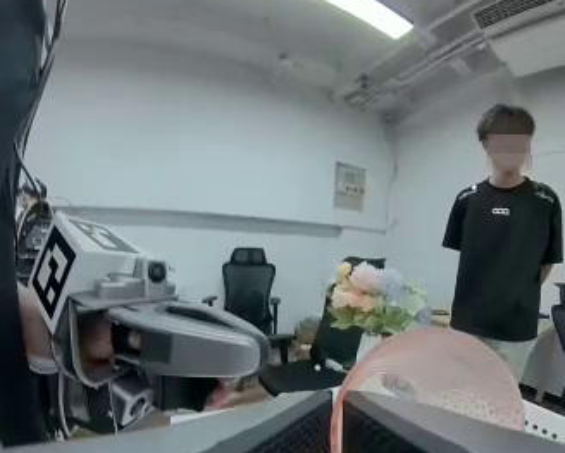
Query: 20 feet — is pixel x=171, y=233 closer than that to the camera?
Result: yep
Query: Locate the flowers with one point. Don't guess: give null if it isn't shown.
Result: x=372, y=300
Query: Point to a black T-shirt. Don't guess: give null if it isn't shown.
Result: x=502, y=259
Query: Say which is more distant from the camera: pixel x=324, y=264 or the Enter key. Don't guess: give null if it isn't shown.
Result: null
